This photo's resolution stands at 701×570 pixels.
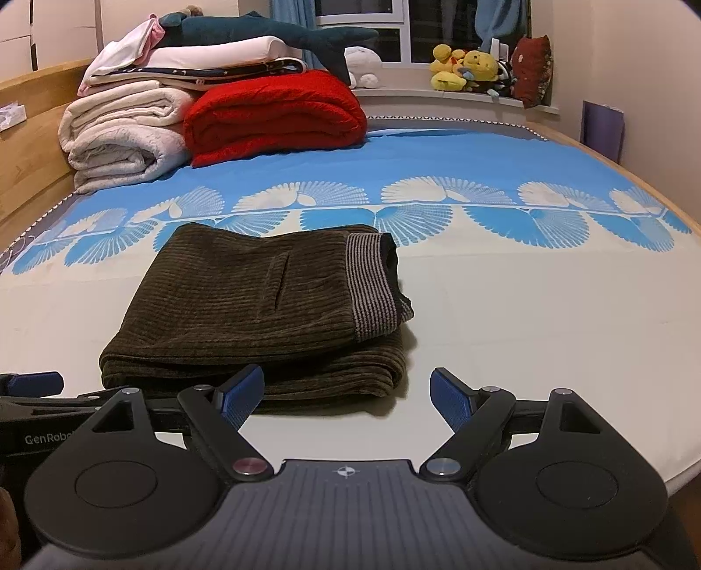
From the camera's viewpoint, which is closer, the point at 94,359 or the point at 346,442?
the point at 346,442

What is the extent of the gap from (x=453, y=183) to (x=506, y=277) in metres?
0.34

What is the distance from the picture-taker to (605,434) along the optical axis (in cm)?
5.6

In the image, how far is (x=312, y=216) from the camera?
1.881 ft

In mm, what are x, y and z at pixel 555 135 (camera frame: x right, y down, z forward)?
(884, -675, 1065)

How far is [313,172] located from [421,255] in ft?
1.46

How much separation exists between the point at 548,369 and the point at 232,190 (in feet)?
2.38

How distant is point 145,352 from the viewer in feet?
0.82

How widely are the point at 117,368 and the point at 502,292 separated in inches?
17.24

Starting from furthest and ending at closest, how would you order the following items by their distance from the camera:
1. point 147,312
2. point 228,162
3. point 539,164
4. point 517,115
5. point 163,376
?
point 517,115 → point 228,162 → point 539,164 → point 147,312 → point 163,376

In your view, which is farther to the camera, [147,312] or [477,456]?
[147,312]

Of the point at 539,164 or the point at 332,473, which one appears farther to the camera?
the point at 539,164

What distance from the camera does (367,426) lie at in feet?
0.86

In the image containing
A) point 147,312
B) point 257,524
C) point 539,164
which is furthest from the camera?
point 539,164

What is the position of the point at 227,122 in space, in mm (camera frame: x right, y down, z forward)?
(-357, -518, 844)

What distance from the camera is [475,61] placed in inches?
45.87

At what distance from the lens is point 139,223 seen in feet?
2.07

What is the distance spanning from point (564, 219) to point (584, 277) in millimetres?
203

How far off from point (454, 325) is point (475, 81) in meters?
1.49

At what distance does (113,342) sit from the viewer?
0.26m

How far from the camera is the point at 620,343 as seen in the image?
294 millimetres

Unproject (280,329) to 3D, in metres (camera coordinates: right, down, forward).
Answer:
(-0.057, 0.030, 0.281)

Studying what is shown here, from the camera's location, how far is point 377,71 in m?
1.27
